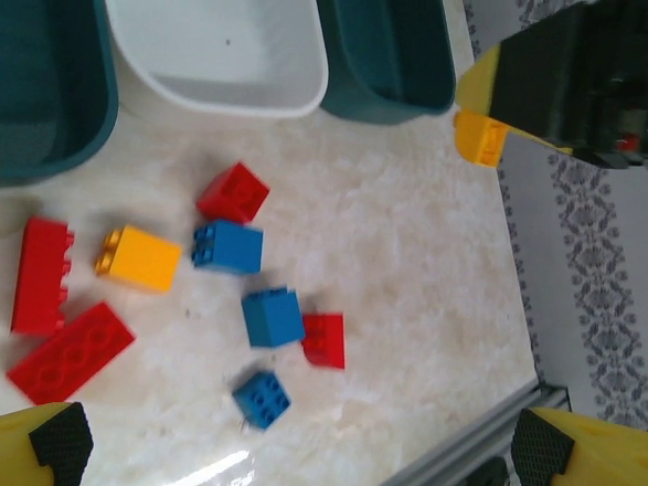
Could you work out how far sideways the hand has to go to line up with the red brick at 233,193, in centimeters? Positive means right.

-4.7

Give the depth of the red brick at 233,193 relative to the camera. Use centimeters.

30.5

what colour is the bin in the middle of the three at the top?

white

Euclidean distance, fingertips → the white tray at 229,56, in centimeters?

34.3

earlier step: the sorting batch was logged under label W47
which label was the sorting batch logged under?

W47

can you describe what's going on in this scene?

toy building bricks are scattered over a pale, marbled surface, with a row of open bins along the top. black and yellow gripper parts show at the edges, and there's a patterned grey and white strip off to the right.

